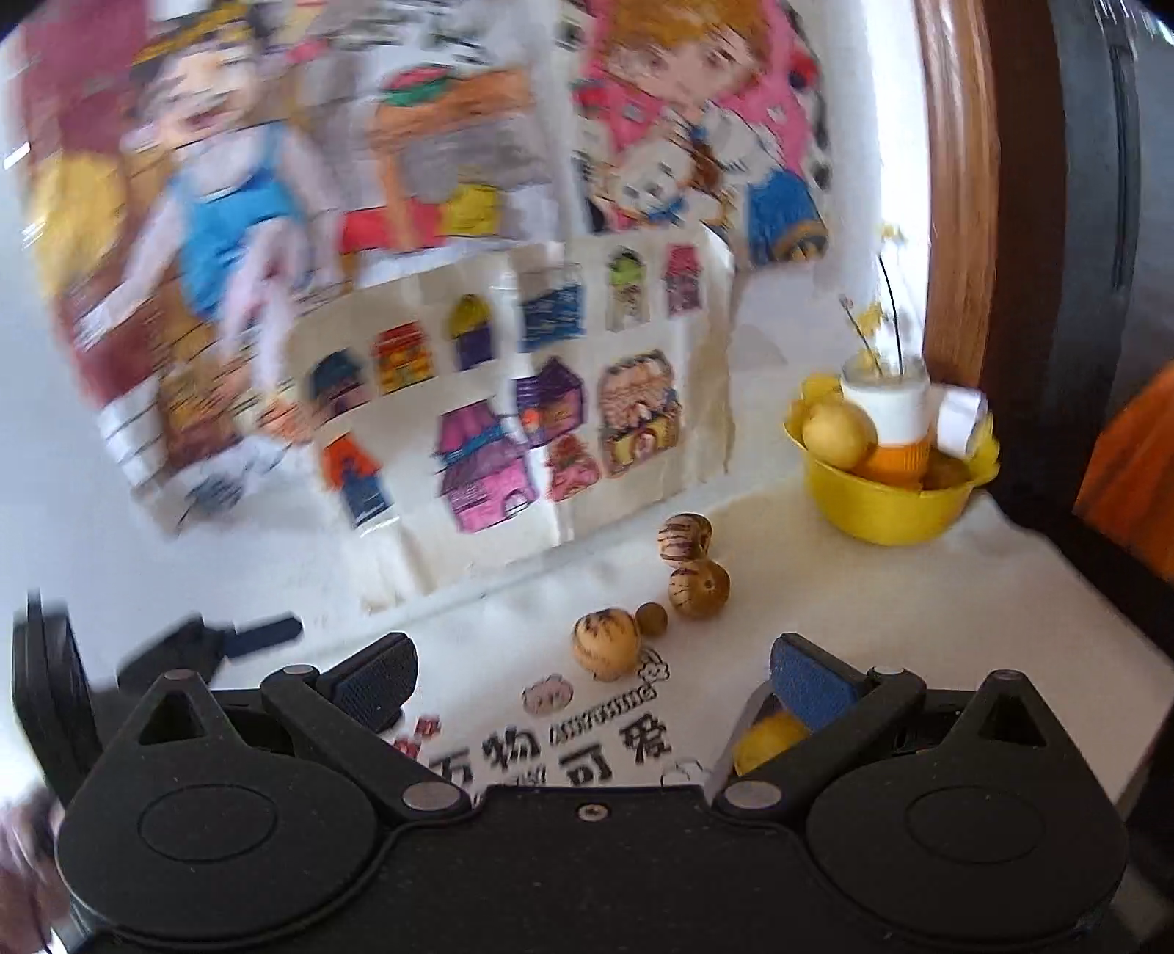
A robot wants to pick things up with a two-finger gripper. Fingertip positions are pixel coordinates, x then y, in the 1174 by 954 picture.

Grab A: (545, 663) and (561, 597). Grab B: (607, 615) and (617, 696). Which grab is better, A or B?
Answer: B

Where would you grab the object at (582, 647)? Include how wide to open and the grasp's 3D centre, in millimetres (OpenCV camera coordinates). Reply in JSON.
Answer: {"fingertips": [[555, 658], [661, 642]], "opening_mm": 82, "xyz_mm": [12, 110, 410]}

